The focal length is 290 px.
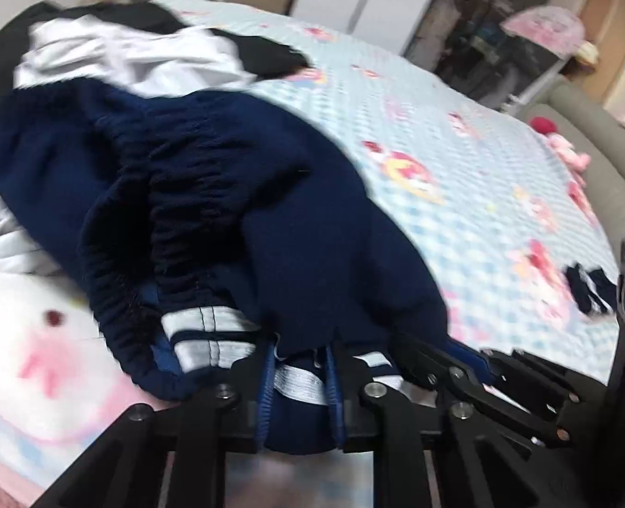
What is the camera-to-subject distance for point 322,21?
1.412 m

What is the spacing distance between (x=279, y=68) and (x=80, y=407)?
56.0 centimetres

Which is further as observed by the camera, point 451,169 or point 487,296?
point 451,169

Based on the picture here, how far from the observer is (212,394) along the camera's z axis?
0.220 ft

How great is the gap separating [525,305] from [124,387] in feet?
1.385

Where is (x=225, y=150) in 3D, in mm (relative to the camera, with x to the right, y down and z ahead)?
(-32, -38, 98)

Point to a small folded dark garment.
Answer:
(589, 287)

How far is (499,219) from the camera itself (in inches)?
16.41

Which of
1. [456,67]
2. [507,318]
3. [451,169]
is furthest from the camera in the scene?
[456,67]

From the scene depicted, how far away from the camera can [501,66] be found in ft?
4.703

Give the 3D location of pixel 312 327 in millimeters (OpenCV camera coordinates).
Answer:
(0, 26, 101)

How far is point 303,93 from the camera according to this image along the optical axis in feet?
1.395

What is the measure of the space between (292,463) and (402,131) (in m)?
0.522

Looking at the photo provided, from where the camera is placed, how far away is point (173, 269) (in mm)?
103

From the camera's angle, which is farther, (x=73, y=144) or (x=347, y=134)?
(x=347, y=134)

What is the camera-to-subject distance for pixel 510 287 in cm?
30.5

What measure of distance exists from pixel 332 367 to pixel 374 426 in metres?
0.028

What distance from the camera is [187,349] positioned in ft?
0.334
